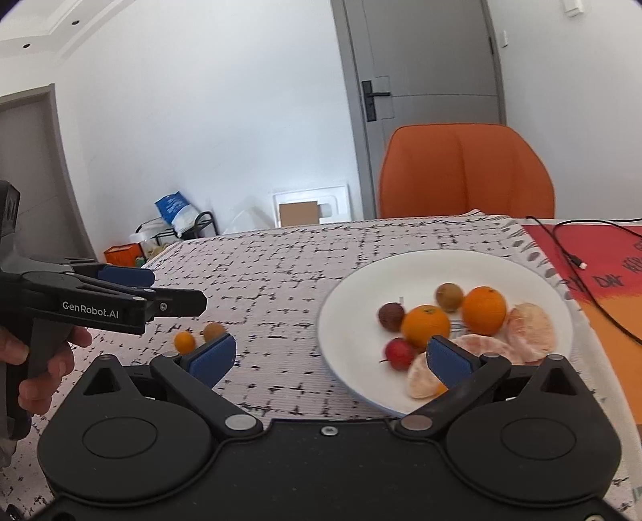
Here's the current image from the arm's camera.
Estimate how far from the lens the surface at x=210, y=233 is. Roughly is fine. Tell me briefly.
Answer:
Its depth is about 1.9 m.
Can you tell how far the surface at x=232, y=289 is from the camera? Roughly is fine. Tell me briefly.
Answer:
Its depth is about 0.4 m.
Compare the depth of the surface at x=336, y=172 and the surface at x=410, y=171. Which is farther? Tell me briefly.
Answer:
The surface at x=336, y=172 is further.
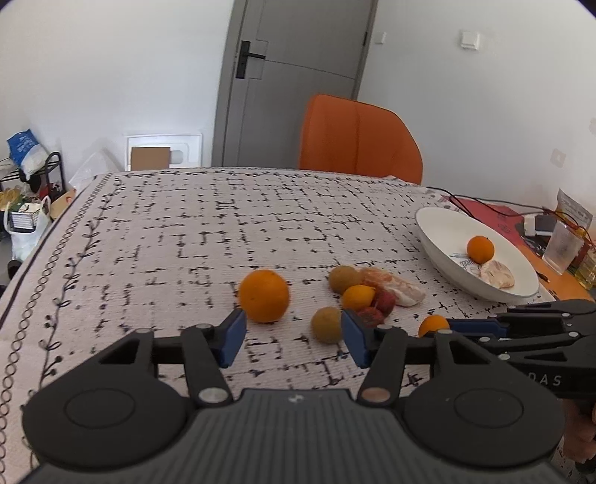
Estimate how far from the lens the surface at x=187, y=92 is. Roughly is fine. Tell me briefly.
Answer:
Its depth is about 1.3 m.
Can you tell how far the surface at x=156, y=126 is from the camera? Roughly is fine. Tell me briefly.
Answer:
Its depth is about 1.3 m.
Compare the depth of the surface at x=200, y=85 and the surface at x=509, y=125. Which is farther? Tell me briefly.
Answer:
The surface at x=200, y=85 is further.
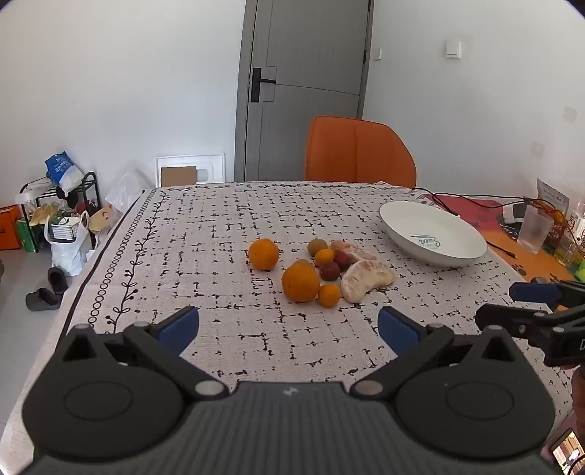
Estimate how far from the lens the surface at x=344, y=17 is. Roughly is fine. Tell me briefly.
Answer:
Its depth is about 1.4 m.
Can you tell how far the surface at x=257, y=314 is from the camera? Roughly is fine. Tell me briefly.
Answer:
Its depth is about 0.3 m.
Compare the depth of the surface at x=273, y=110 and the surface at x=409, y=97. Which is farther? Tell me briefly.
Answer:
The surface at x=273, y=110 is further.
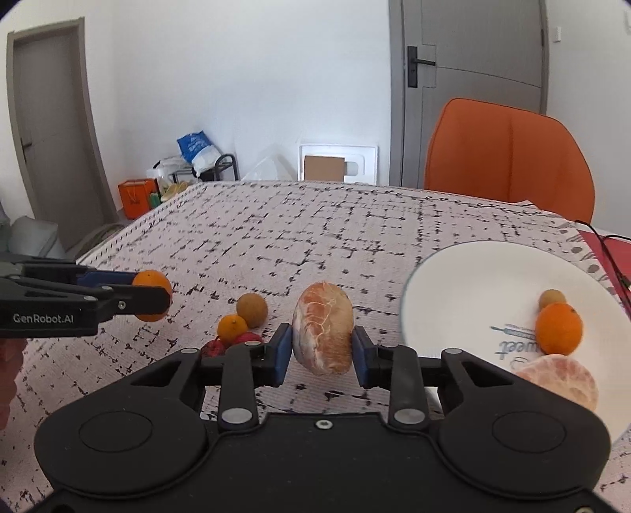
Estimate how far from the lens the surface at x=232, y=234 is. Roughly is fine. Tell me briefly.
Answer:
Its depth is about 0.3 m.
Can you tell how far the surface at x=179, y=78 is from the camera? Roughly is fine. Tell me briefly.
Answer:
Its depth is about 1.6 m.
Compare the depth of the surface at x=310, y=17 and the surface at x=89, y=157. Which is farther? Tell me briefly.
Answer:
The surface at x=89, y=157 is further.
